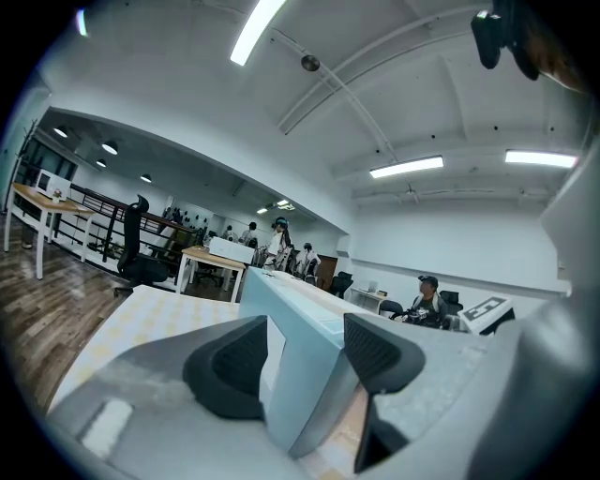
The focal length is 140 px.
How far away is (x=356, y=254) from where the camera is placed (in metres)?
3.622

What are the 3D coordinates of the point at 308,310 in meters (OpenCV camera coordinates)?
(0.005, 0.073, 0.150)

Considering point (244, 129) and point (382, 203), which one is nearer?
point (244, 129)

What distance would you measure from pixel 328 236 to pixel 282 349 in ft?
15.070

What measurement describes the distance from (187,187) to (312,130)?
476.6 centimetres

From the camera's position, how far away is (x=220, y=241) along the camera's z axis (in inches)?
71.72

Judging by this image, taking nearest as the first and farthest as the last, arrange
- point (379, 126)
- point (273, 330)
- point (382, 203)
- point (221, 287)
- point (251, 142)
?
point (273, 330) → point (379, 126) → point (251, 142) → point (221, 287) → point (382, 203)

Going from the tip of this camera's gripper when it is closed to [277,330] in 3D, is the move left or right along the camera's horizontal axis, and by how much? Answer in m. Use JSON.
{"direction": "left", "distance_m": 0.042}

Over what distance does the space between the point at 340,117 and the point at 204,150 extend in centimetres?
226.1

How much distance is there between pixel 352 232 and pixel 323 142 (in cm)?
239.7

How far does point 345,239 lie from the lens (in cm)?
383.2

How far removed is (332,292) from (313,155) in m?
3.121

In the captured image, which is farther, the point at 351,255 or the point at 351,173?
the point at 351,255

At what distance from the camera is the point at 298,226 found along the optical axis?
5.935 m

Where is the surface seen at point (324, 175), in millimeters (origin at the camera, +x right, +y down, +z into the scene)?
(476, -1645, 3121)

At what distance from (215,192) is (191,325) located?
18.977 feet

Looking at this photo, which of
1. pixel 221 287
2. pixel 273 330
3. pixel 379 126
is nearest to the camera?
pixel 273 330

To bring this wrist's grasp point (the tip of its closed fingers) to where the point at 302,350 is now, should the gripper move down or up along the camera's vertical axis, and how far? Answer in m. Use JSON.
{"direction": "down", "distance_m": 0.044}

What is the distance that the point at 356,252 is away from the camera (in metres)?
3.635

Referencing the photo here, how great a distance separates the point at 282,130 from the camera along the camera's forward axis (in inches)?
93.26

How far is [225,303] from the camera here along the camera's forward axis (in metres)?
0.569

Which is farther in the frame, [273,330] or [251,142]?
[251,142]

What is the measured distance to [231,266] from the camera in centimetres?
162.7

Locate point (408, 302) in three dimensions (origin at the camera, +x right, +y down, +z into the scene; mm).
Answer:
(2173, 1195, 2471)

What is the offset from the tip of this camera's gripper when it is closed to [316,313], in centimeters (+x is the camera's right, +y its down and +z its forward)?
(0.5, 2.1, 3.6)

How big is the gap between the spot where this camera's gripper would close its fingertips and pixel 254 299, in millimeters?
184

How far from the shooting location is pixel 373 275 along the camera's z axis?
3.235m
